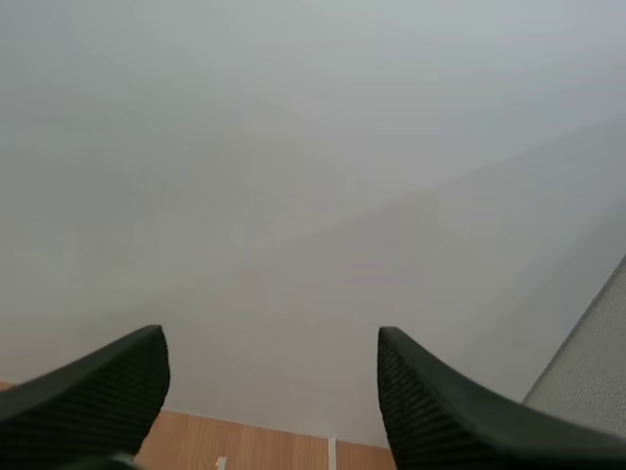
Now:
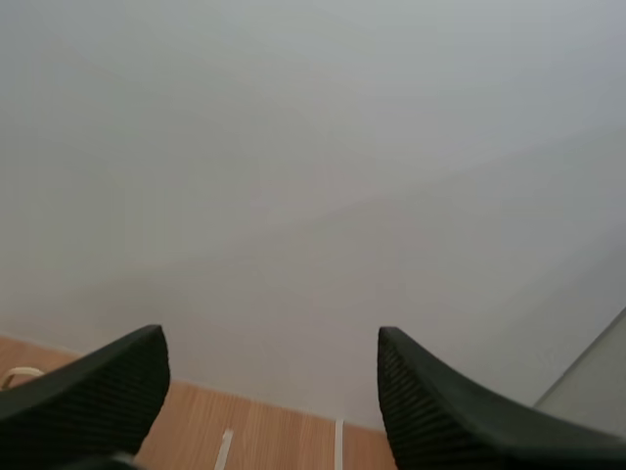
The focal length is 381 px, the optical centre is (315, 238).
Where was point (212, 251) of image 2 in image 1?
[197, 278]
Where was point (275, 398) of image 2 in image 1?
[267, 420]
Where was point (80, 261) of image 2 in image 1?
[67, 297]
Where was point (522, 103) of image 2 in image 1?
[472, 124]
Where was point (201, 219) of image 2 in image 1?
[185, 249]
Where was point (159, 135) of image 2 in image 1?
[141, 172]
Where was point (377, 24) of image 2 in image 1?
[335, 62]
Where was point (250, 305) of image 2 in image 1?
[237, 329]
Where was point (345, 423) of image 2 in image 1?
[338, 441]
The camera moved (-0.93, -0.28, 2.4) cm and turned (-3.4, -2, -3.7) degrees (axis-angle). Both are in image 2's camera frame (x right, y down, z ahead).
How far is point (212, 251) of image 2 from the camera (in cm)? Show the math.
Same point in image 1: (197, 278)
Lens distortion: small
Without the rotation = (197, 278) rotated by (3.4, 2, 3.7) degrees = (210, 248)
Parallax in y = 248 − 251 = -3 px, too small to triangulate
Depth by eye ≈ 44.6 cm
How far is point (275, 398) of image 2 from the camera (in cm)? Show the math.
Same point in image 1: (267, 420)
Lens distortion: small
Without the rotation = (267, 420) rotated by (3.4, 2, 3.7) degrees = (271, 389)
Parallax in y = 389 − 398 = -9 px, too small to triangulate
Depth by eye ≈ 57.9 cm
